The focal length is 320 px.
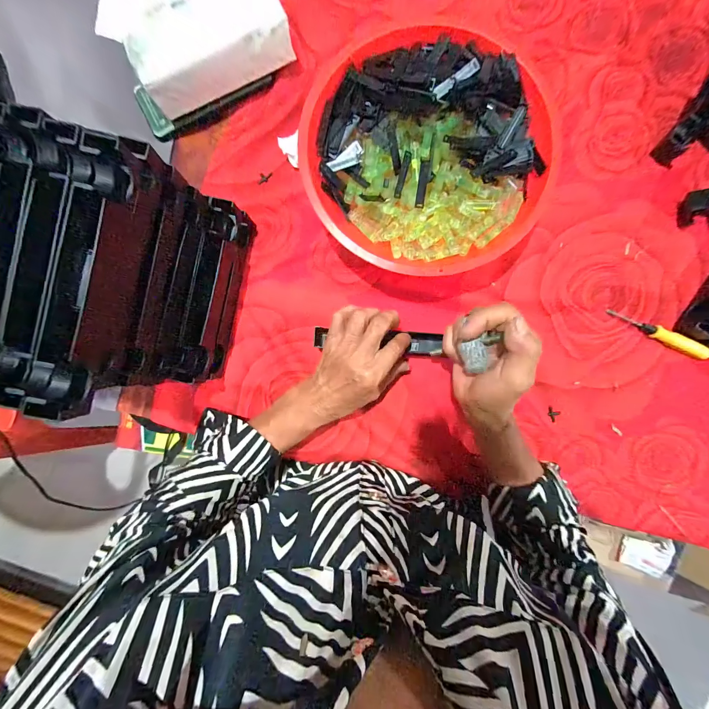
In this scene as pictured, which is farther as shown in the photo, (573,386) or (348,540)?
(573,386)

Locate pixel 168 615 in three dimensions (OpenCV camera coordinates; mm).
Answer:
(-107, 150, 184)

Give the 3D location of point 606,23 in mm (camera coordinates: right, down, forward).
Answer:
(290, -382, 370)

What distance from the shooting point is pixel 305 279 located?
383 mm

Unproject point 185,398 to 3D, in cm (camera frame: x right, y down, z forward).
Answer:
(-20.7, 5.4, 39.4)

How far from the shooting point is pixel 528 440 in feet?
1.24

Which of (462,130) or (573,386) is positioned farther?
(573,386)

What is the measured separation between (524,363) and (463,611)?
0.554ft

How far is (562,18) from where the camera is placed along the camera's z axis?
1.218ft

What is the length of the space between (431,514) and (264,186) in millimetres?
403

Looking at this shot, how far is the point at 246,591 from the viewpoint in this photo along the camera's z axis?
0.19m

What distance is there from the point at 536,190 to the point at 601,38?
0.773 feet

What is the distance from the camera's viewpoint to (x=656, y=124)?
38.4 centimetres

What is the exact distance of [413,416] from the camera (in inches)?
14.73

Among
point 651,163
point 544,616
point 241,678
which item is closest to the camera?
point 241,678

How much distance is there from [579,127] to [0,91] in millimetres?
707

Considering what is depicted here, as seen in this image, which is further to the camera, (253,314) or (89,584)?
(253,314)

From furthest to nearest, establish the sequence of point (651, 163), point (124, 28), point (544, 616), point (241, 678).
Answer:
point (651, 163)
point (124, 28)
point (544, 616)
point (241, 678)

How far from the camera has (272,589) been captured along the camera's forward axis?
19.0 cm

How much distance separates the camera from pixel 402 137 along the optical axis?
1.102 ft

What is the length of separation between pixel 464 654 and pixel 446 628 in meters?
0.01

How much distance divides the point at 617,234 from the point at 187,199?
48.0 cm

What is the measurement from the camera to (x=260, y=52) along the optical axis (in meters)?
0.35
